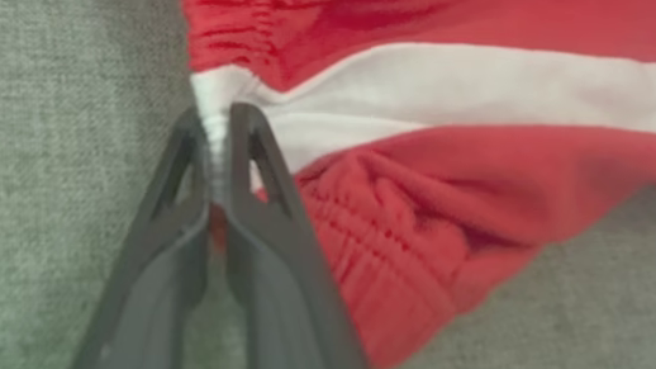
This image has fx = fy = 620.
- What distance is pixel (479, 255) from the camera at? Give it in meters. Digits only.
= 0.12
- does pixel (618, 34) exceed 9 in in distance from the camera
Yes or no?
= No
